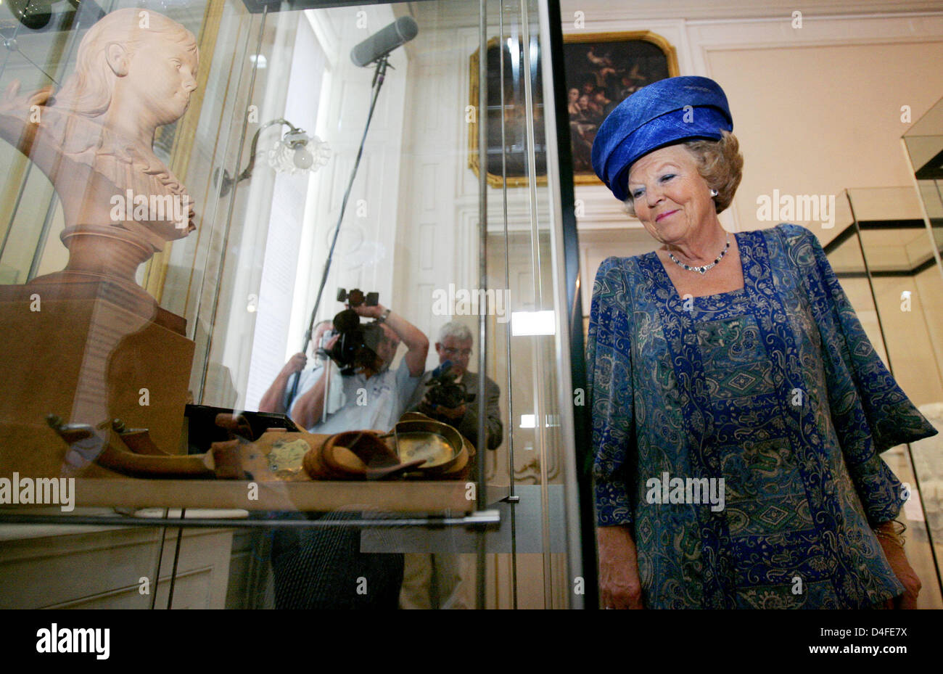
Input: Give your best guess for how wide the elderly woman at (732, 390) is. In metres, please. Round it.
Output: 0.55 metres.
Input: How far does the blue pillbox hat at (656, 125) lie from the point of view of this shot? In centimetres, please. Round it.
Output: 115 centimetres.
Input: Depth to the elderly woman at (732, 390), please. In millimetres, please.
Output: 1028 millimetres.
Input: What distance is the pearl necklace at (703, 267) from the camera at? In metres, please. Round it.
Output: 1.14 metres.
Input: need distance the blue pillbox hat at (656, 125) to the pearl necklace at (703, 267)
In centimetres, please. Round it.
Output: 31 centimetres.
